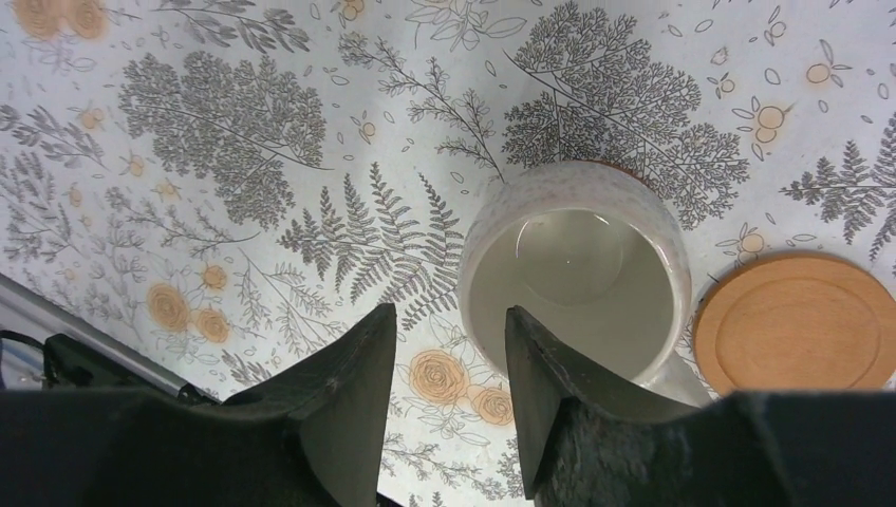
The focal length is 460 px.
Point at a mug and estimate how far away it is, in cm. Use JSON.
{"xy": [574, 254], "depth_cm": 24.8}
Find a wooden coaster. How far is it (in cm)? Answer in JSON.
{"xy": [795, 332], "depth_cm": 22.8}
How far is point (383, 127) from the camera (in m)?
0.260
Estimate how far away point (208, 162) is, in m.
0.298
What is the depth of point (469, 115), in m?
0.246
